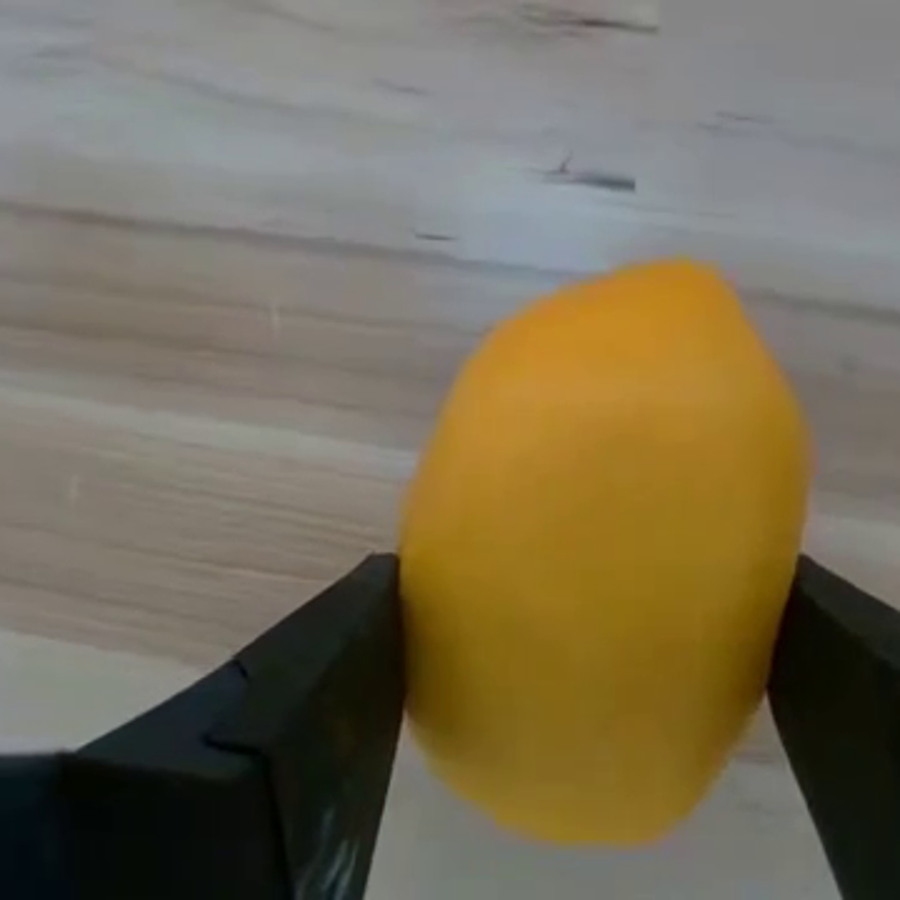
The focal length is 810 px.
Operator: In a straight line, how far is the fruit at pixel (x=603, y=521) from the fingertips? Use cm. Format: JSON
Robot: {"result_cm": 2}
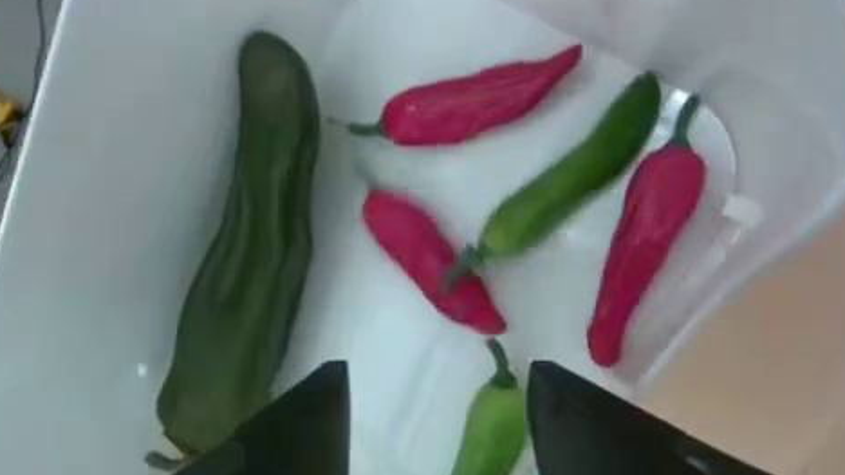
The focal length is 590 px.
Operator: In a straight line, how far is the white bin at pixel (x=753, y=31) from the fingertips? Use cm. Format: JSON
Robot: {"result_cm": 8}
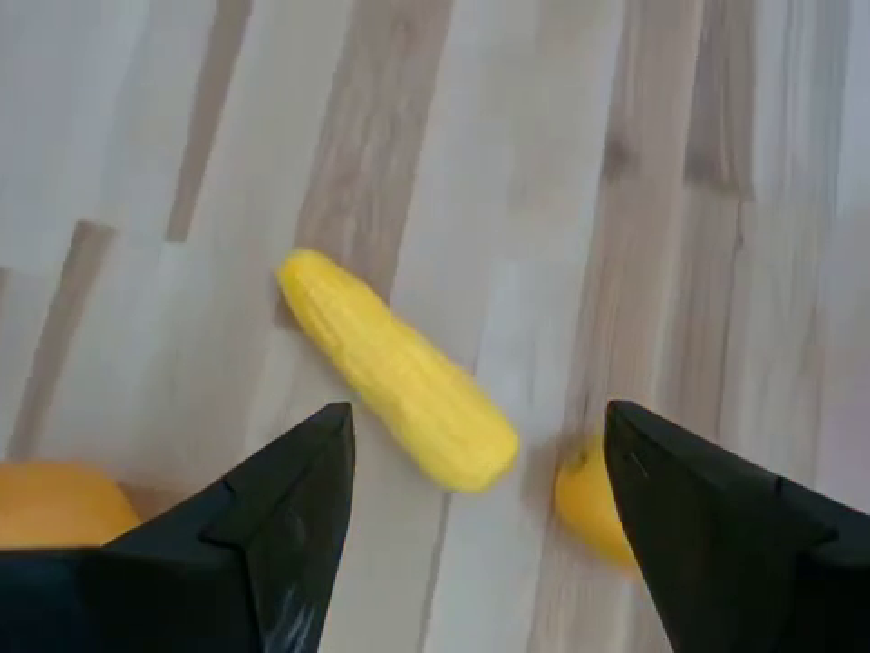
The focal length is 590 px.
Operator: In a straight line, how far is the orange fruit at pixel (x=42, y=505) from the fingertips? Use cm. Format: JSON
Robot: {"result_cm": 16}
